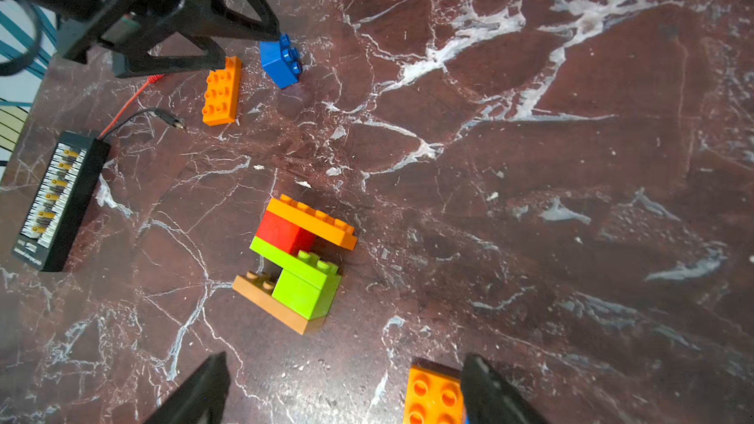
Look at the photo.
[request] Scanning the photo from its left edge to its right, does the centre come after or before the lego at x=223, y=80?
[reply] After.
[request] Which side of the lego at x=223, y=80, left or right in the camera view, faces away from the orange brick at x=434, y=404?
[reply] Left.
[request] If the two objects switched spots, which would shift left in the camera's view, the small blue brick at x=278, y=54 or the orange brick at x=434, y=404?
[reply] The orange brick.
